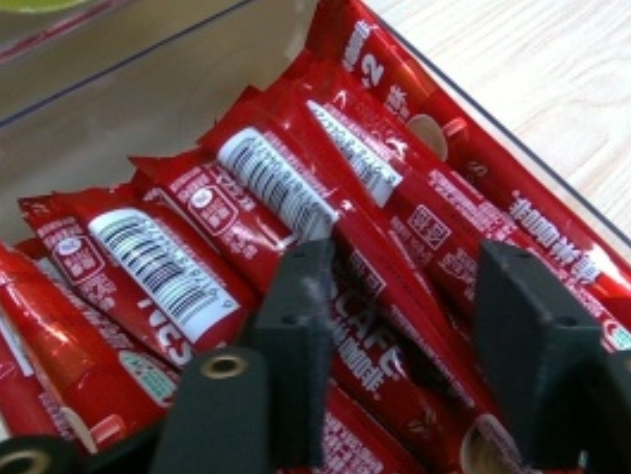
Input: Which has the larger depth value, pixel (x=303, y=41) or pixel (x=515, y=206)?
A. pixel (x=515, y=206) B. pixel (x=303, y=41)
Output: B.
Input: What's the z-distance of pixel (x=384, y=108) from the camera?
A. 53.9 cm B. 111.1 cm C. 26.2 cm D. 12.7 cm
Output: D.
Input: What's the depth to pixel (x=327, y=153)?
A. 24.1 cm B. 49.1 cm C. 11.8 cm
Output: C.
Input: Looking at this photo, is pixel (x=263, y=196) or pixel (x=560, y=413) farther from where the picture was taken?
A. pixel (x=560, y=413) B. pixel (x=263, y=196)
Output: B.
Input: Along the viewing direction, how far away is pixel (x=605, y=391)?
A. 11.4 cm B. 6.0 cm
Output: B.
